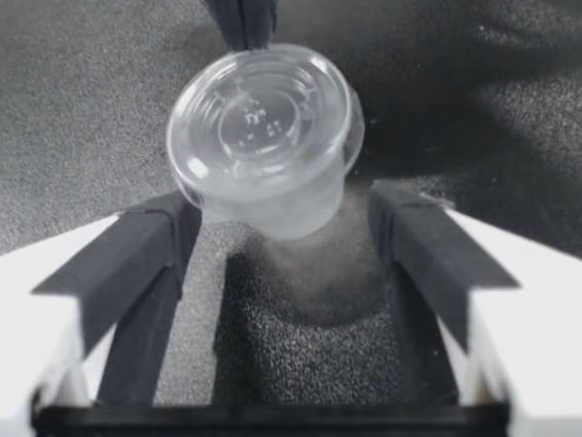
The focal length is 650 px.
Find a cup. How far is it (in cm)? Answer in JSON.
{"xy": [263, 135], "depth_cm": 13.7}
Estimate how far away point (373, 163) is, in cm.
16.9
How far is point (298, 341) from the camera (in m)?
0.155
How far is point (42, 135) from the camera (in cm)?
20.8
